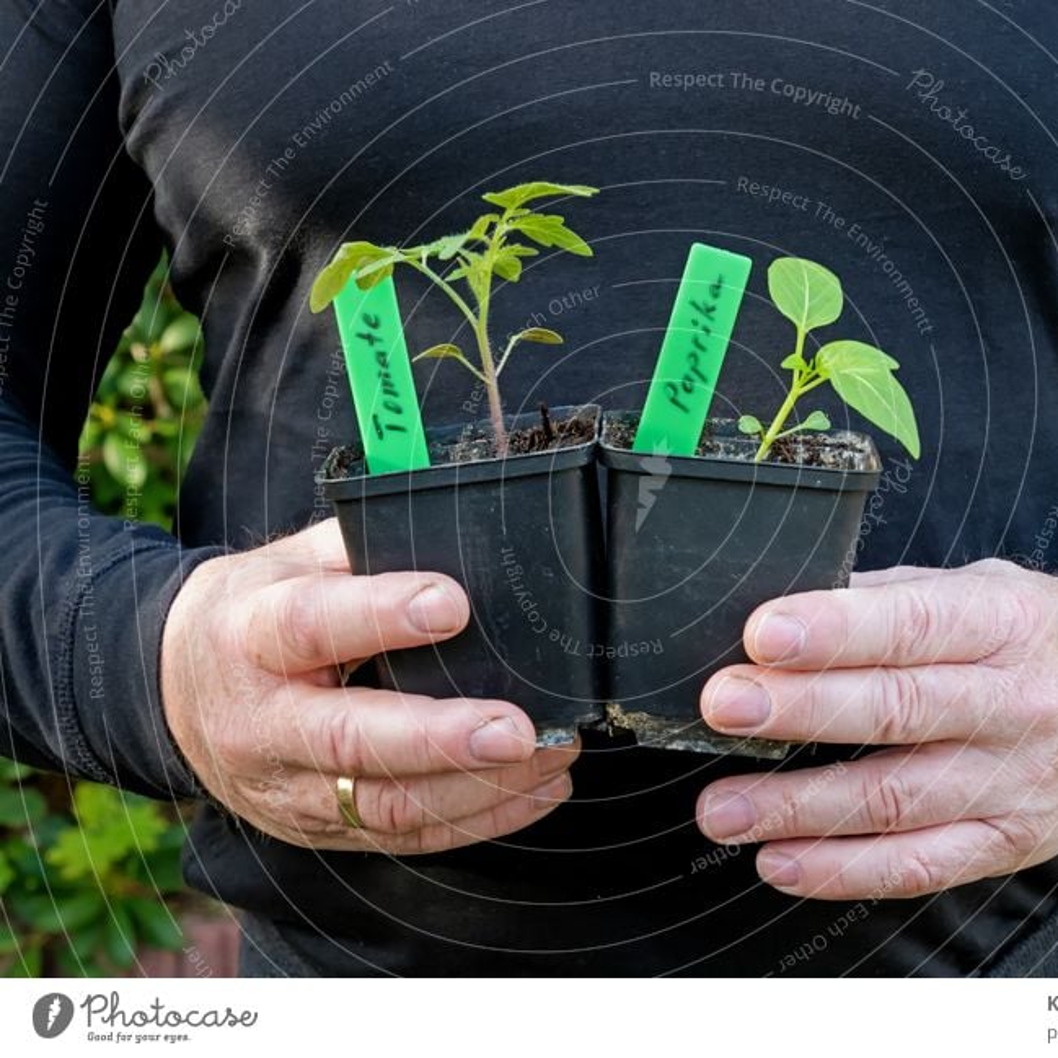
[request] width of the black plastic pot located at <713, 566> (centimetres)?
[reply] Approximately 6.3 cm.
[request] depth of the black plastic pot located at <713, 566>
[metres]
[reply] The camera is 0.494 m from the black plastic pot located at <713, 566>.
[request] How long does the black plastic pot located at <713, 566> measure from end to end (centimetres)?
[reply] It measures roughly 8.9 cm.
